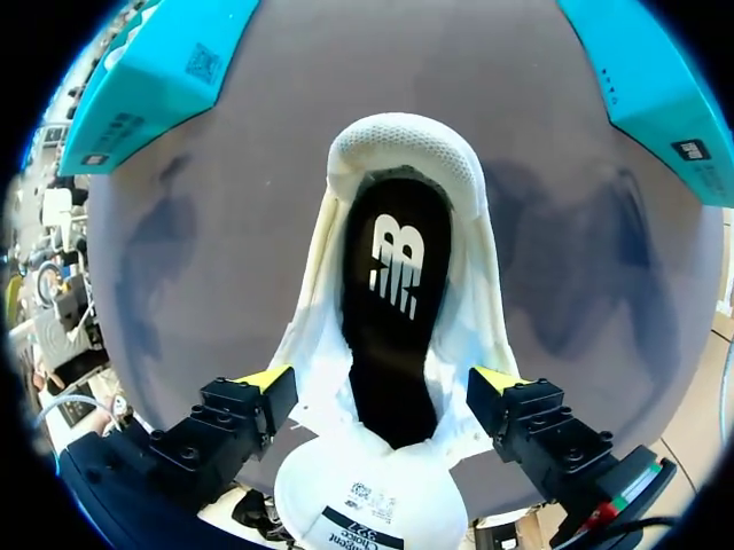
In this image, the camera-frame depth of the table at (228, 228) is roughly eighteen centimetres.
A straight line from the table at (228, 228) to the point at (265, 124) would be ten centimetres long.
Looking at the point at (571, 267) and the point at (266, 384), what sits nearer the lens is the point at (266, 384).
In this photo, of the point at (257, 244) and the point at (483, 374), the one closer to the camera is the point at (483, 374).
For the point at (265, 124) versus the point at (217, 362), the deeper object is the point at (217, 362).
